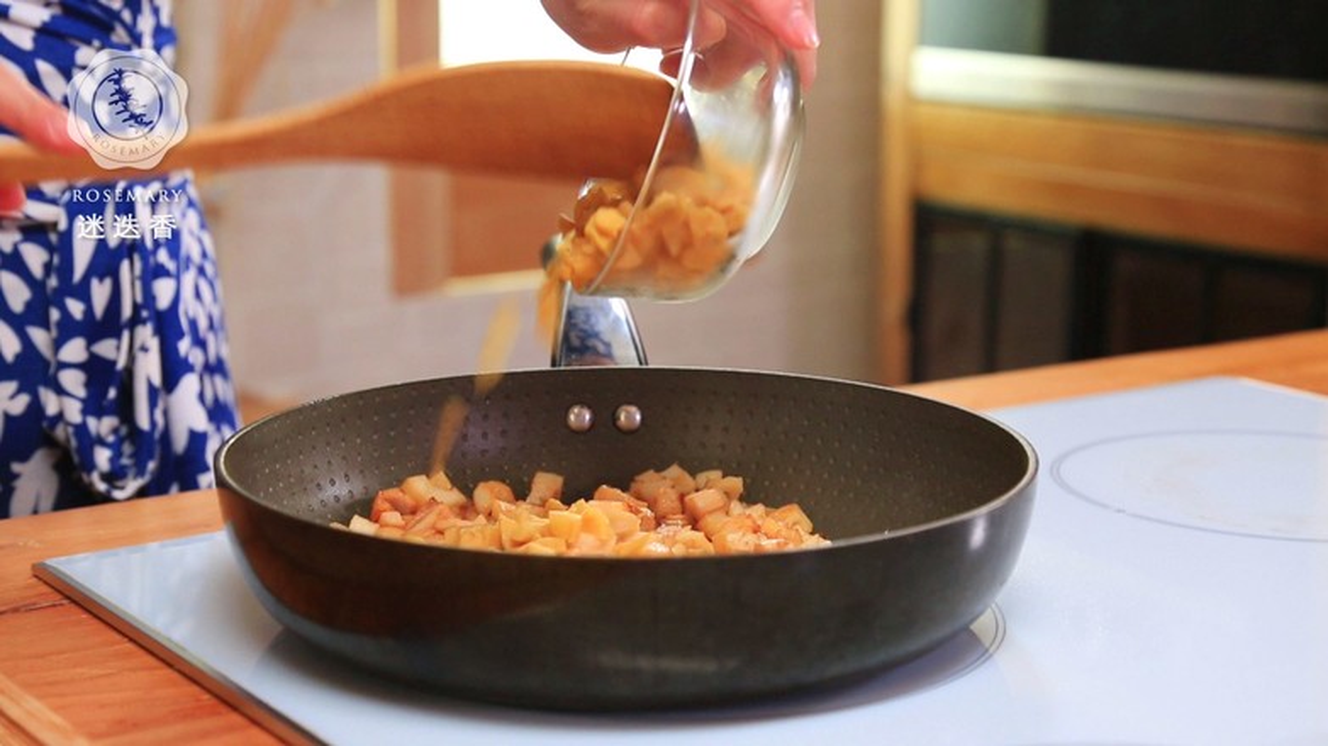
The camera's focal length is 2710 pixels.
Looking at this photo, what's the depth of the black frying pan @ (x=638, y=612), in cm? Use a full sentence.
Measured from the camera, the black frying pan @ (x=638, y=612) is 81.0 centimetres away.
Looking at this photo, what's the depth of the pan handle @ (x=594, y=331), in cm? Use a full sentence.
Measured from the camera, the pan handle @ (x=594, y=331) is 108.8 centimetres away.
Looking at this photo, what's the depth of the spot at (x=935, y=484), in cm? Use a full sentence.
Measured from the camera, the spot at (x=935, y=484) is 97.7 centimetres away.
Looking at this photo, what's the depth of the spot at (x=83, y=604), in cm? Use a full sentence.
Measured from the camera, the spot at (x=83, y=604) is 92.5 centimetres away.
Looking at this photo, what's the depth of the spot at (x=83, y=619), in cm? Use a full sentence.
Measured from the camera, the spot at (x=83, y=619) is 91.4 centimetres away.
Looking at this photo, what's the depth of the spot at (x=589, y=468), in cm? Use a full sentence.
Measured from the camera, the spot at (x=589, y=468) is 103.1 centimetres away.
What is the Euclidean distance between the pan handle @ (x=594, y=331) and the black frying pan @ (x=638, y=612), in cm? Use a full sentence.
The segment joining the pan handle @ (x=594, y=331) and the black frying pan @ (x=638, y=612) has a length of 29.3 centimetres.
